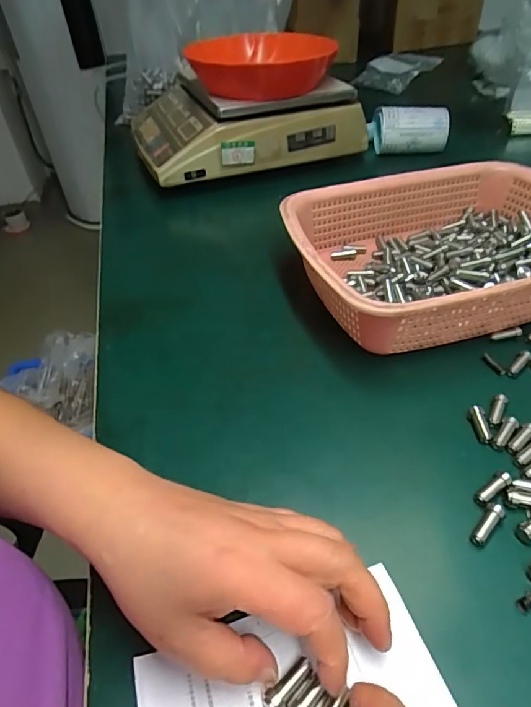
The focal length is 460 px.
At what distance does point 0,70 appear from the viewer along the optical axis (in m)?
2.112

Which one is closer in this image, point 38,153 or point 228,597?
point 228,597

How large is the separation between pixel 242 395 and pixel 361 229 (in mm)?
258

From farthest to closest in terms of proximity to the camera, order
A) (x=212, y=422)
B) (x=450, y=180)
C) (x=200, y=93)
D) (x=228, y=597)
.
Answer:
(x=200, y=93)
(x=450, y=180)
(x=212, y=422)
(x=228, y=597)

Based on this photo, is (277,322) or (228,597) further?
(277,322)

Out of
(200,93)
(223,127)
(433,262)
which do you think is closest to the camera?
(433,262)

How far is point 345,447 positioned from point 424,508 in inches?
2.54

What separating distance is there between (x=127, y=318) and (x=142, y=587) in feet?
0.943

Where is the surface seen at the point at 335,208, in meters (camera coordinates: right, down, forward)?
(0.075, -0.156, 0.489)

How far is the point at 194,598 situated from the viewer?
0.201 metres

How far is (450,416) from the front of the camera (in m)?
0.338

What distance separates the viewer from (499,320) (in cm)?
38.5

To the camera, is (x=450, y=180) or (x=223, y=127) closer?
(x=450, y=180)

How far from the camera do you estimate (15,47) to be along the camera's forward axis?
1.861 m

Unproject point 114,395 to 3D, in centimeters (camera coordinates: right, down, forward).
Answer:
(-12.3, 3.4, 38.7)

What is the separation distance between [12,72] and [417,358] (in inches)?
95.55

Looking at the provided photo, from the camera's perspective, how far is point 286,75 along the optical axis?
1.957 ft

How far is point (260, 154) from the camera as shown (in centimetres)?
64.7

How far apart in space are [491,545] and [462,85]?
1.260 metres

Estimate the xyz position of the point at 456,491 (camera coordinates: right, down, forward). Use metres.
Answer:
(0.124, 0.089, 0.298)

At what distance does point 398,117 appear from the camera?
0.701 meters

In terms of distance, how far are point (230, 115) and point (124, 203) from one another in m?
0.201

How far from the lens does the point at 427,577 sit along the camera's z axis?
26.4cm
